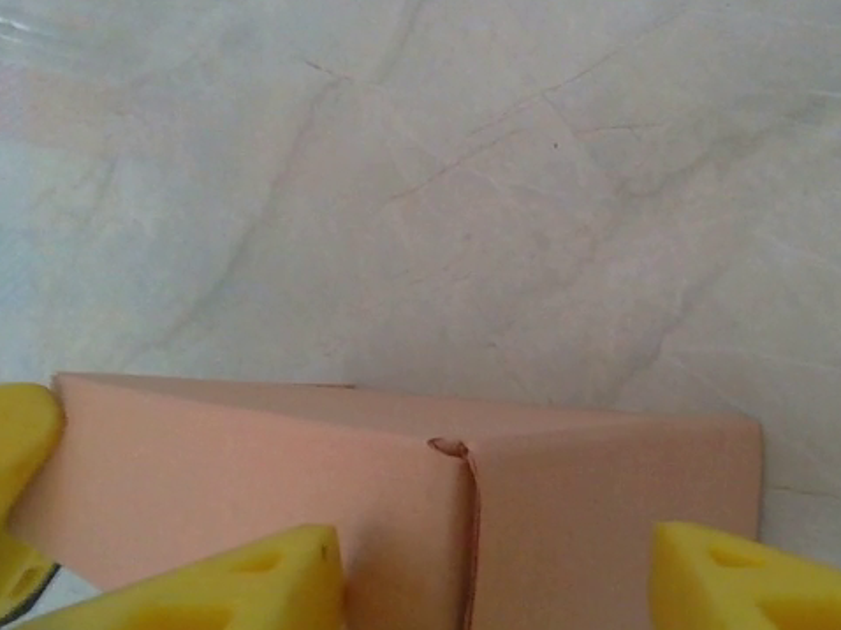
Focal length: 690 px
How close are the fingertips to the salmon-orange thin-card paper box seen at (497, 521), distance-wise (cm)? 0.7
